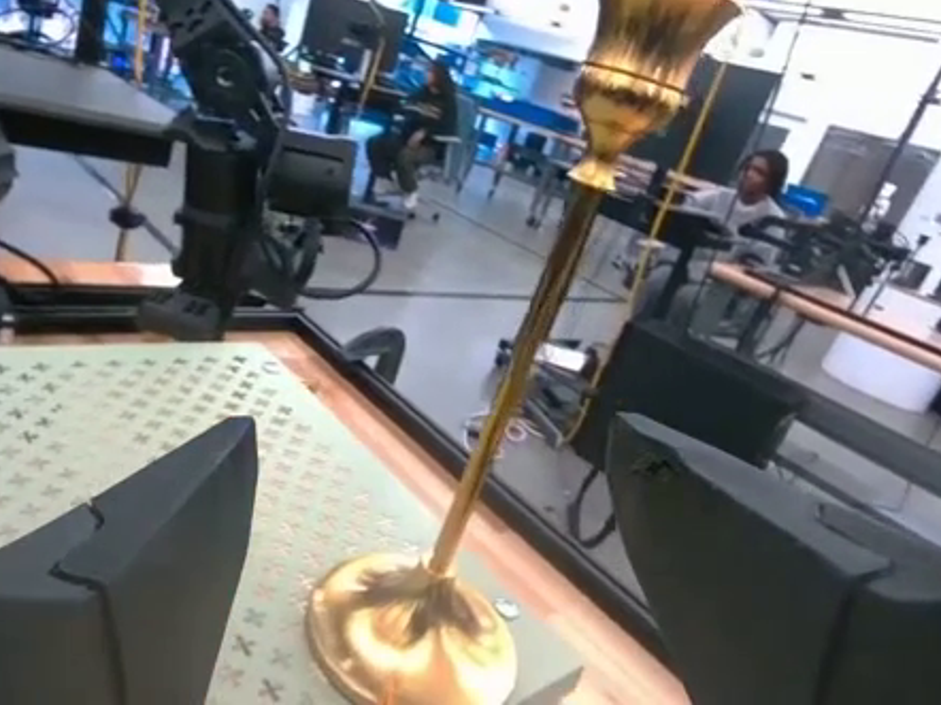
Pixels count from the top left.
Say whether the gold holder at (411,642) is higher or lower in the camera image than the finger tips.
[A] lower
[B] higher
A
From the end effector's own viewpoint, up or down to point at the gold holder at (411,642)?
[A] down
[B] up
A
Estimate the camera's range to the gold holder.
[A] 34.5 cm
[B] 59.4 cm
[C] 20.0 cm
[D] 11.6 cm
C
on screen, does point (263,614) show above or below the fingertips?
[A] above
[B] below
B
